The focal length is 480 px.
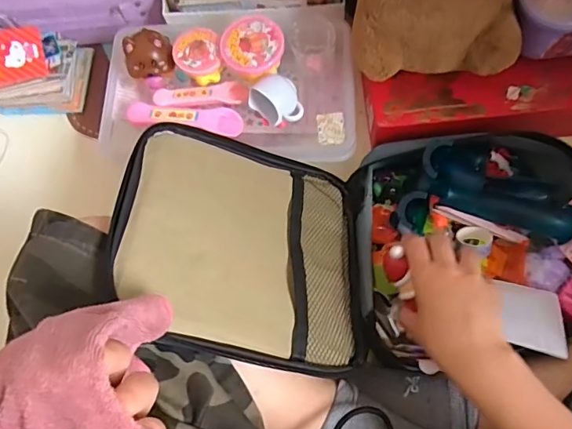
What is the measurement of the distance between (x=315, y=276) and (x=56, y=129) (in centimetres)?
40.0

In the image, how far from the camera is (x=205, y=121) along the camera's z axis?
525 mm

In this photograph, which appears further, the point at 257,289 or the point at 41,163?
the point at 41,163

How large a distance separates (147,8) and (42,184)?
25.6 centimetres

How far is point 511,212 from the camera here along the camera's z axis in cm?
52.0

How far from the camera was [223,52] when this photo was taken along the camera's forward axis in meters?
0.506

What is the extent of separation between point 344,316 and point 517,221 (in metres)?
0.230

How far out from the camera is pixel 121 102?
569 millimetres

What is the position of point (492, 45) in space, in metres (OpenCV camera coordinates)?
(0.196, -0.160, 0.447)

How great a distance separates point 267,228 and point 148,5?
340 millimetres

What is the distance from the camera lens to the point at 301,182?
0.514 meters

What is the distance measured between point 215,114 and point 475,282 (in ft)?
1.041

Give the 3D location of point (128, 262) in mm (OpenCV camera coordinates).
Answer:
(-116, 35, 363)

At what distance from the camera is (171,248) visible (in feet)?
1.304

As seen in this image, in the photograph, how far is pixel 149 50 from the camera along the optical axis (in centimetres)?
52.5

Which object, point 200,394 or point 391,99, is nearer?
point 200,394

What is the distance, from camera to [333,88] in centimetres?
59.5

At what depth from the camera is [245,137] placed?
1.911ft

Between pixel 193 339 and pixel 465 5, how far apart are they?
372 millimetres

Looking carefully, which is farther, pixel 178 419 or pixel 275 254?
pixel 275 254

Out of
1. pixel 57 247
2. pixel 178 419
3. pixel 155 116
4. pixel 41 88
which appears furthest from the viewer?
pixel 41 88

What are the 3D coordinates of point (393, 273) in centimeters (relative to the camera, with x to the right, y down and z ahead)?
(10.0, 5.5, 44.5)

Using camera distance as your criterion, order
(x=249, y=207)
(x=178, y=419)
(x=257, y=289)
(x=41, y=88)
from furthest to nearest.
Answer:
(x=41, y=88)
(x=249, y=207)
(x=257, y=289)
(x=178, y=419)
